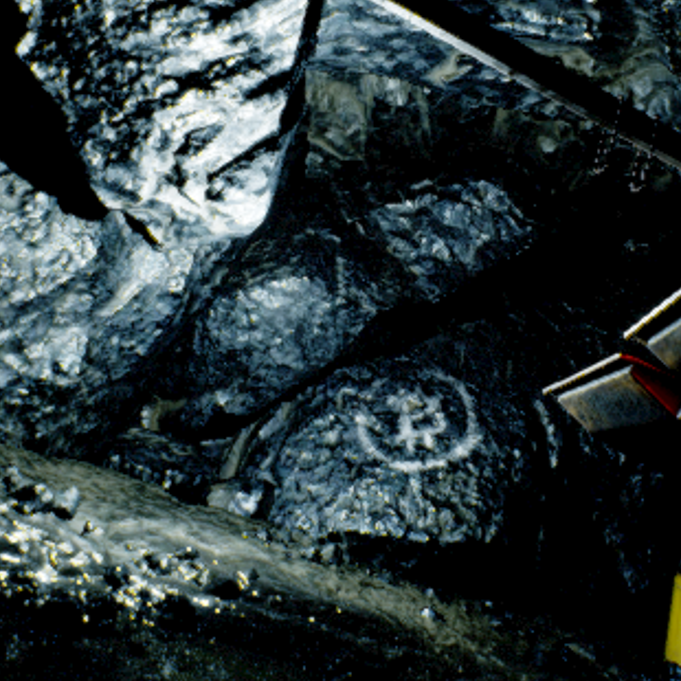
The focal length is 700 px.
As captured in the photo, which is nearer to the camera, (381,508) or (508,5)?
(508,5)

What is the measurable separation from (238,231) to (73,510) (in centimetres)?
316

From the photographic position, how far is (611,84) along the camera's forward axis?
7.40 metres

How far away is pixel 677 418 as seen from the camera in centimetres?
342

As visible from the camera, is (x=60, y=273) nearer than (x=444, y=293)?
Yes

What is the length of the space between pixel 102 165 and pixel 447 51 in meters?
3.83

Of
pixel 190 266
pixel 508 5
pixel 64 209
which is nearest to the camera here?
pixel 508 5

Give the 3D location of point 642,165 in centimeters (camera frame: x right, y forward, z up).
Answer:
(422, 920, 243)

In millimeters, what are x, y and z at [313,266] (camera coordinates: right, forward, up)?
(-394, 10743, 1173)

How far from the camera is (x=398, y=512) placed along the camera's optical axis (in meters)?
10.1

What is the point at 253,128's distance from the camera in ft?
20.4

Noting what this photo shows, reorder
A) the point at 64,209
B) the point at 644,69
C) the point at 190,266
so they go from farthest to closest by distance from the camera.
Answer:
the point at 190,266
the point at 64,209
the point at 644,69

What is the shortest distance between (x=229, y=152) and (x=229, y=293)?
4.49 meters

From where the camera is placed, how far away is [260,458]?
1094 cm

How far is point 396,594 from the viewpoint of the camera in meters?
8.73

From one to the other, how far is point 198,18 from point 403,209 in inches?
279

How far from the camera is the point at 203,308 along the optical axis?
10.5 m

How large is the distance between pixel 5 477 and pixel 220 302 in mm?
4330

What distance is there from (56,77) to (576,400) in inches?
166

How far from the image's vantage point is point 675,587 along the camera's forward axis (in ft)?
31.7

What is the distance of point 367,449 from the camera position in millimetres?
10713

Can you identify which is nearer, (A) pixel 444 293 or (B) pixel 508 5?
(B) pixel 508 5

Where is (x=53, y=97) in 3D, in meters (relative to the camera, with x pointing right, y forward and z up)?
(-2.10, 5.14, 1.81)
